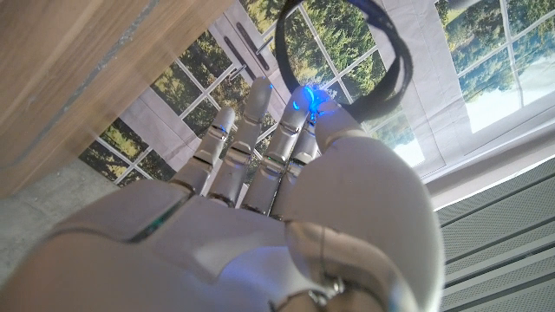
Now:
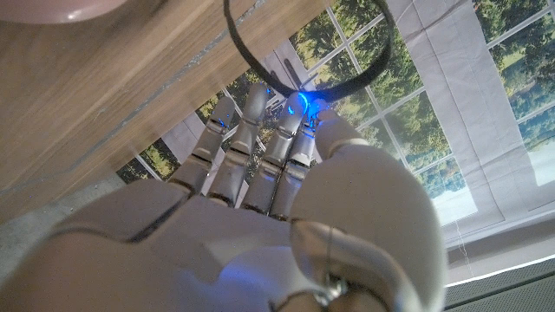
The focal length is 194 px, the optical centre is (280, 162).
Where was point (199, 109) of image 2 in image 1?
[155, 84]
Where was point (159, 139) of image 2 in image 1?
[118, 119]
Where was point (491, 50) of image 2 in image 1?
[437, 4]
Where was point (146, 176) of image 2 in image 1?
[111, 158]
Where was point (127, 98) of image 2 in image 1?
[58, 83]
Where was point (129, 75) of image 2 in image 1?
[50, 61]
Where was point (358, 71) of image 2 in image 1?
[313, 34]
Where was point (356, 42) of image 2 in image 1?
[308, 0]
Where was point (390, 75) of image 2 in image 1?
[344, 35]
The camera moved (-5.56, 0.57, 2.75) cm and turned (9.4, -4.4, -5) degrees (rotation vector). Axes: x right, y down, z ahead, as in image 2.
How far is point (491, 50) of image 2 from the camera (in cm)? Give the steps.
Same point in image 1: (437, 4)
Lens distortion: small, but non-square pixels can throw off triangulation
Depth by eye ≈ 45.6 cm
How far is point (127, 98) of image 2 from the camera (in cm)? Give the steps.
Same point in image 1: (58, 83)
Lens distortion: small, but non-square pixels can throw off triangulation
Depth by eye ≈ 26.7 cm
